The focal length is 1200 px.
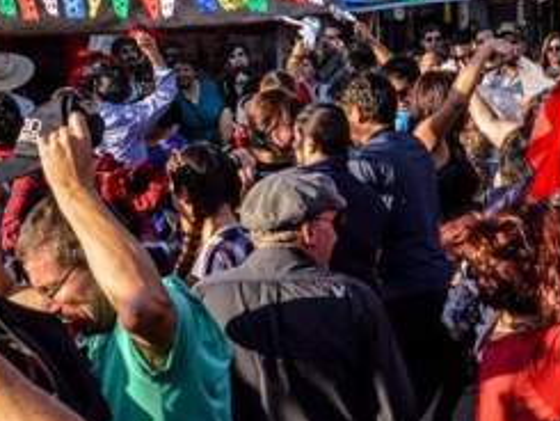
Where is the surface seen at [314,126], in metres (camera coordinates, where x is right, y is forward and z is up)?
(0.15, 5.07, 0.35)

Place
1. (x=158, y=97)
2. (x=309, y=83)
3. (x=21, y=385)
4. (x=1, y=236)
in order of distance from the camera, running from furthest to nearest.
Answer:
(x=309, y=83) > (x=158, y=97) > (x=1, y=236) > (x=21, y=385)

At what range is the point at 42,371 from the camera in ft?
7.93

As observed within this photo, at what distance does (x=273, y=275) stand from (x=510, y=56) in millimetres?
4275

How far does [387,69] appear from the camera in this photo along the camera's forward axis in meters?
7.58

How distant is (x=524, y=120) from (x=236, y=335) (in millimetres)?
3972

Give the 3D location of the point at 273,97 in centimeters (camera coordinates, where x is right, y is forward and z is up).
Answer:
(-3, 630, 58)

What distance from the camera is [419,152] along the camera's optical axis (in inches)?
227

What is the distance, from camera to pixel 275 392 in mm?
3398

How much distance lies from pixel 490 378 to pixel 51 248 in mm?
1128

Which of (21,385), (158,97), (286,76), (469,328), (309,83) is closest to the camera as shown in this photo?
(21,385)

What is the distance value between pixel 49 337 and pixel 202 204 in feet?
6.83

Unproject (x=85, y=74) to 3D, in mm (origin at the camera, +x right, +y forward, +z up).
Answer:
(-1484, 9776, 1055)

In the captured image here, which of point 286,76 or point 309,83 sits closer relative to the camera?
point 286,76

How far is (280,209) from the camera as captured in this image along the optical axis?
355cm

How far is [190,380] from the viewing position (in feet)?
9.44

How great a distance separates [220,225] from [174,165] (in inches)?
11.0

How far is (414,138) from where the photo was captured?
593 cm

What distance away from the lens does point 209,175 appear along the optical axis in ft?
15.0

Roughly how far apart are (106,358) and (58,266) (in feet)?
0.82

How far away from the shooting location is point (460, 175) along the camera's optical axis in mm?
6736
